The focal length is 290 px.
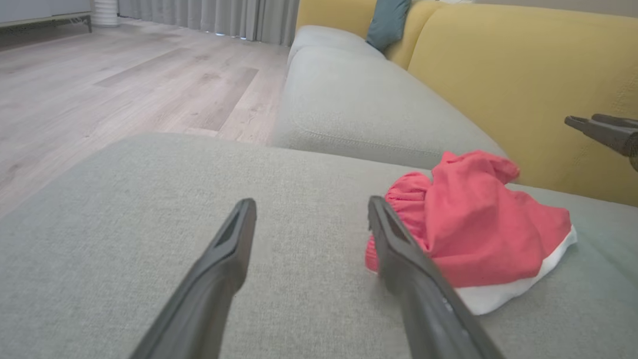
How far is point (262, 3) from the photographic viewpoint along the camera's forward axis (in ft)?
10.500

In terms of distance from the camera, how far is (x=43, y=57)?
159.4cm

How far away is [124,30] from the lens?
2.599 meters

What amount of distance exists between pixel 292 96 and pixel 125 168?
0.514 metres

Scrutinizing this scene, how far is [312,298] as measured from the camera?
0.212 metres

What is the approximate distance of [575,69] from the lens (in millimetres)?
603

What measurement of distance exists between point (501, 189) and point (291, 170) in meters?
0.234

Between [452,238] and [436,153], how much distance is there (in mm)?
441

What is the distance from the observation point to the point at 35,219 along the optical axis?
237mm

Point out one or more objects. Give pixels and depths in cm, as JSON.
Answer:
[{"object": "yellow backrest", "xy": [551, 75], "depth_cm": 66.1}, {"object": "garment", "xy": [481, 233], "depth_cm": 23.9}, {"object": "teal pillow", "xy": [392, 10], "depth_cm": 165.1}]

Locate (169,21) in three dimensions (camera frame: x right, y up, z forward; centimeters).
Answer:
(-171.8, 182.6, 322.6)

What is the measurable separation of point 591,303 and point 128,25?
3780mm

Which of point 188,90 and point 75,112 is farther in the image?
point 188,90

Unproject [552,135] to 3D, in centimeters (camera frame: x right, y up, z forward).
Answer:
(51.4, 9.7, 63.3)

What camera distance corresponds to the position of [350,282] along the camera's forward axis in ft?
0.751

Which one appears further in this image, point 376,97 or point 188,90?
point 188,90

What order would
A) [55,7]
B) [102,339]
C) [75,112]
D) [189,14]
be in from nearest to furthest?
[102,339] < [75,112] < [55,7] < [189,14]

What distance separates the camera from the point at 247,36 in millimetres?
3325
